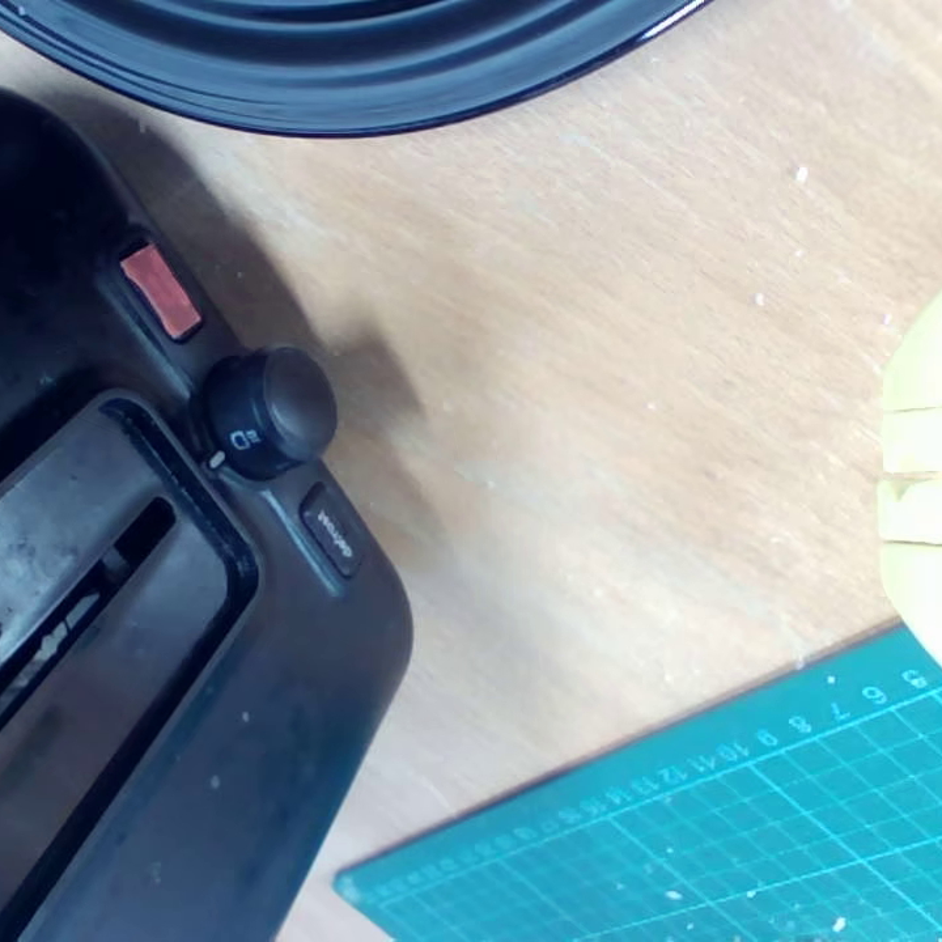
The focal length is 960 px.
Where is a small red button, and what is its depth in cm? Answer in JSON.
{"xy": [145, 270], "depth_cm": 27.3}
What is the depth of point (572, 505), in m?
0.328
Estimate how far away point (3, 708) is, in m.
0.212
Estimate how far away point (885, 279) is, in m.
0.247
